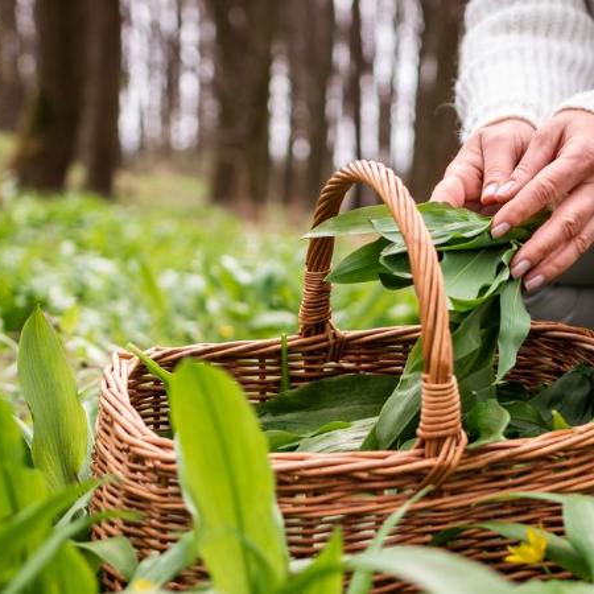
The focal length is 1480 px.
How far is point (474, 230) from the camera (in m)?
1.075
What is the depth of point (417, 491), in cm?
92.1
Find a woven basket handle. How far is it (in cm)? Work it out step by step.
Position in the image: (429, 298)
Edge pixels: (342, 169), (456, 462)
Span in pixels = √((456 − 342)² + (462 − 169)²) = 314 px
Actual span ≈ 19.5 cm
Depth = focal length × actual span ÷ span in pixels = 1480 × 19.5 ÷ 314 = 91.9 cm
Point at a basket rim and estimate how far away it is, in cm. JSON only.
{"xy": [388, 460], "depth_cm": 91.3}
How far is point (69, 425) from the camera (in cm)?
107.8
